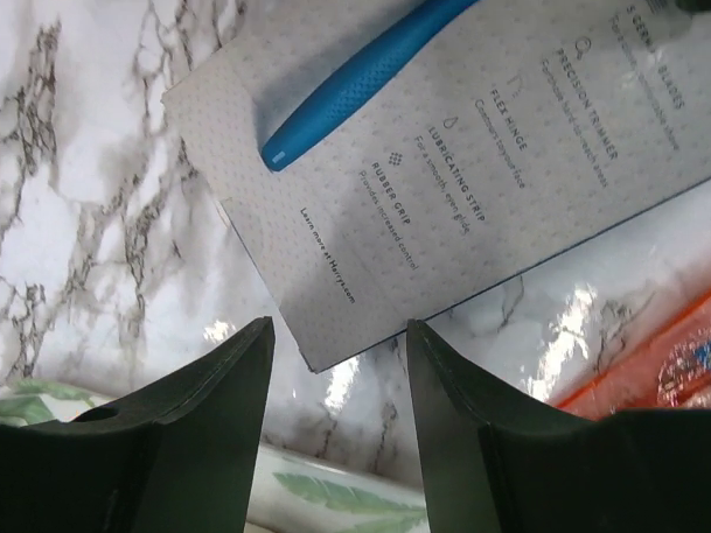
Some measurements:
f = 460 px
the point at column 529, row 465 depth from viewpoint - 4.8 centimeters
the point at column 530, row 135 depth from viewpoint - 13.0 centimeters
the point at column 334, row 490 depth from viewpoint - 19.6 centimeters
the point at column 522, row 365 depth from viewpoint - 17.5 centimeters
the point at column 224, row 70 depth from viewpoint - 14.9 centimeters
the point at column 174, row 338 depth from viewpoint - 21.0 centimeters
